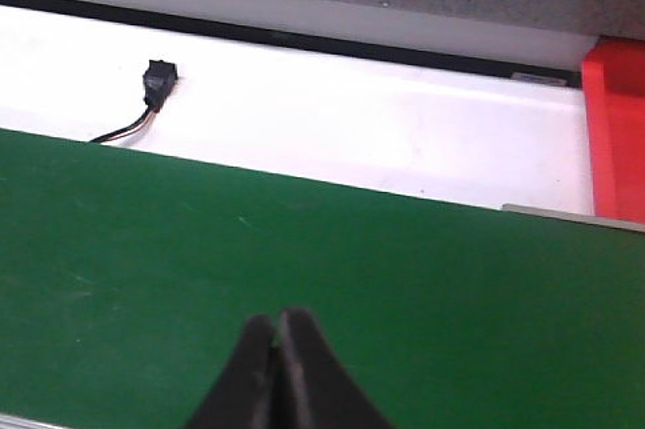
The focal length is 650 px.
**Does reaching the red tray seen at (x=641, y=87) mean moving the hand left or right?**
Going by the photo, right.

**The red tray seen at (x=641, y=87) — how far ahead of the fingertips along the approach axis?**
The red tray seen at (x=641, y=87) is 36.5 cm ahead.

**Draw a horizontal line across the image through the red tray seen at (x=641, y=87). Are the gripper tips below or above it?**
In the image, the gripper tips are below the red tray seen at (x=641, y=87).

